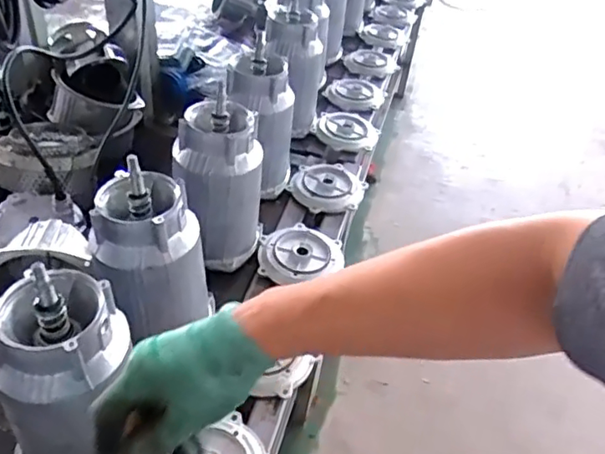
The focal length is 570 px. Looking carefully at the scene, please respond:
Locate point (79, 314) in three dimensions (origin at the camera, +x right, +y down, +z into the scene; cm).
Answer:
(-20.7, 8.2, 53.5)

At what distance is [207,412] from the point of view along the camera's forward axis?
1.349 feet

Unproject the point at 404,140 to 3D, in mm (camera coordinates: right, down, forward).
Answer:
(485, -415, 2735)

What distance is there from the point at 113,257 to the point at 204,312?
17.2 centimetres

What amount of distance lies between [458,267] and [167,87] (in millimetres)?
877

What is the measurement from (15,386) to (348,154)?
746 mm

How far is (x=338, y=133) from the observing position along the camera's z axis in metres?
1.120

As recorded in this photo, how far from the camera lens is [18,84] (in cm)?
107.5

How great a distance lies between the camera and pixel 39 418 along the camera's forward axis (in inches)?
19.79

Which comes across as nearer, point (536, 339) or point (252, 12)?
point (536, 339)

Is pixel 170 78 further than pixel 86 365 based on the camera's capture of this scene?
Yes

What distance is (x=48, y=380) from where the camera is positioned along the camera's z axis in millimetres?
481

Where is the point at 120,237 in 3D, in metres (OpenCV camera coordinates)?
(-0.191, 0.011, 0.601)

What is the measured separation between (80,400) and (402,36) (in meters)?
1.336

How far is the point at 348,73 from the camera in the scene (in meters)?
1.336

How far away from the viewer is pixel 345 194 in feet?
3.202

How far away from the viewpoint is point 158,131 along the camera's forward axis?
3.568 ft

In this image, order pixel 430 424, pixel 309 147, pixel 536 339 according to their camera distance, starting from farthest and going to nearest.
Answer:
pixel 430 424
pixel 309 147
pixel 536 339

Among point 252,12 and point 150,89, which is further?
point 252,12

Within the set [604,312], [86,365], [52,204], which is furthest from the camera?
[52,204]

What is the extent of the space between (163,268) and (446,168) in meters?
2.166

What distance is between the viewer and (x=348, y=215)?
962 millimetres

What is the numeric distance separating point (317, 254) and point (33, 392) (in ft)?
1.508
